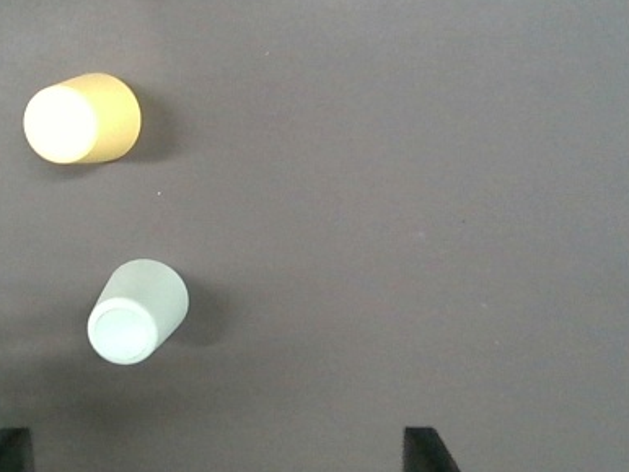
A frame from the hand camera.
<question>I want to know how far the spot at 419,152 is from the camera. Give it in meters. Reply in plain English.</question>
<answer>The spot at 419,152 appears at a camera distance of 0.541 meters.</answer>
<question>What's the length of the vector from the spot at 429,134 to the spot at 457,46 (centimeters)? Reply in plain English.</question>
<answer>Taking depth into account, the spot at 429,134 and the spot at 457,46 are 7.3 centimeters apart.</answer>
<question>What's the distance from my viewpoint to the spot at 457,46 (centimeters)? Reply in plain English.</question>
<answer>The spot at 457,46 lies at roughly 52.1 centimeters from the camera.</answer>
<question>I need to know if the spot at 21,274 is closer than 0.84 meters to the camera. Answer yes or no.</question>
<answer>Yes</answer>
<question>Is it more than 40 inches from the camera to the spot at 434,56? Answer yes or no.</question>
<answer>No</answer>
